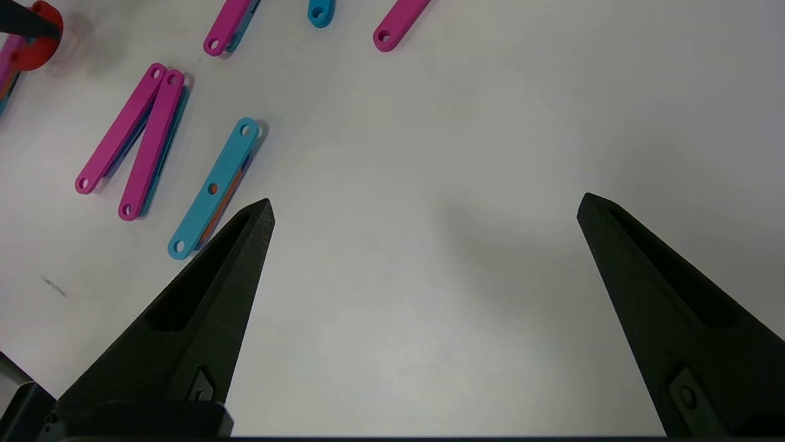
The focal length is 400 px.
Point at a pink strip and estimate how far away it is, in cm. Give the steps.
Location: (129, 118)
Edge pixels: (80, 193), (163, 65)
Size in pixels = sqrt((163 - 80)^2 + (193 - 65)^2) = 153 px
Actual size: about 12.9 cm
Depth = focal length * actual size / size in pixels = 400 * 12.9 / 153 = 33.7 cm
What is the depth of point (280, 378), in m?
0.269
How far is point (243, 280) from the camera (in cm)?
10.0
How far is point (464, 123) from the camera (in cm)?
26.4
